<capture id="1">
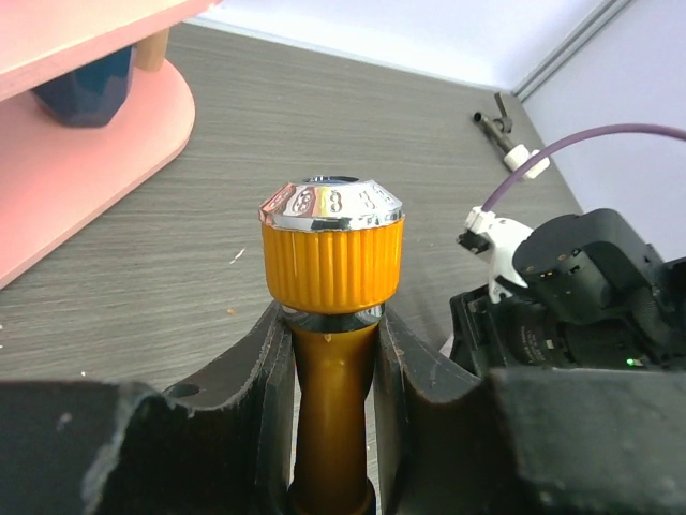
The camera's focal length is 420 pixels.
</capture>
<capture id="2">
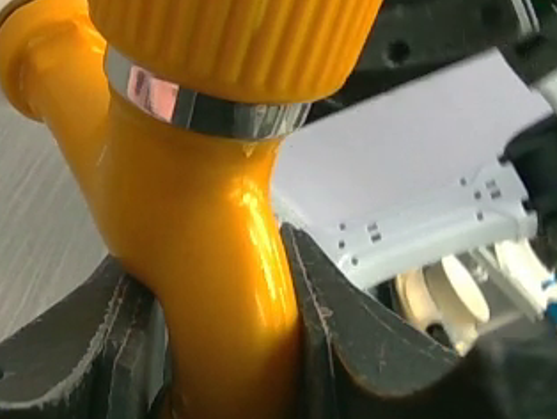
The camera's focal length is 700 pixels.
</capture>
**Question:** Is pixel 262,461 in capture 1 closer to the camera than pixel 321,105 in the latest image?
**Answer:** Yes

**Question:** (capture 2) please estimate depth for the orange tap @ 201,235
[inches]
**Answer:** 4.0 in

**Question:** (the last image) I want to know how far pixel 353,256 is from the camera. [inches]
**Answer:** 23.6 in

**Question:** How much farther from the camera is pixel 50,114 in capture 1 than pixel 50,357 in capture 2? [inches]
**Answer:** 10.2 in

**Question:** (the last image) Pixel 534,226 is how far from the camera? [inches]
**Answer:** 22.6 in

